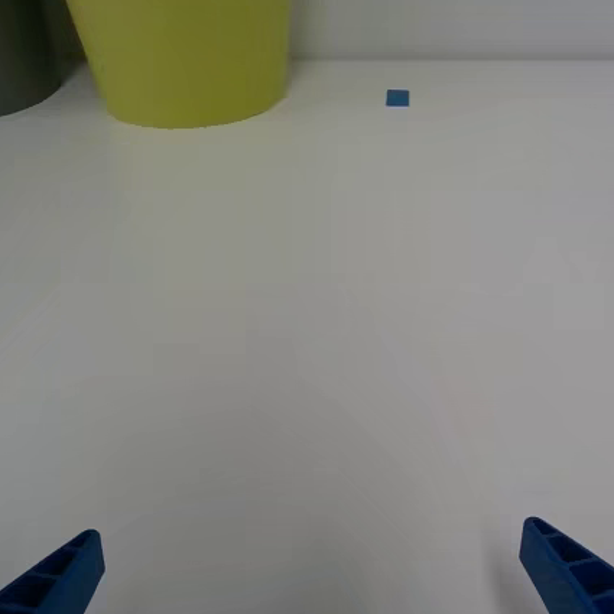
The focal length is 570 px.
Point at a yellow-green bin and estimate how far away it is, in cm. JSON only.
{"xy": [162, 20], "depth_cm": 38.1}
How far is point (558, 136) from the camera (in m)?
0.413
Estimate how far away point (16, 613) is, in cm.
10.7
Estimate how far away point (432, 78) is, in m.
0.505
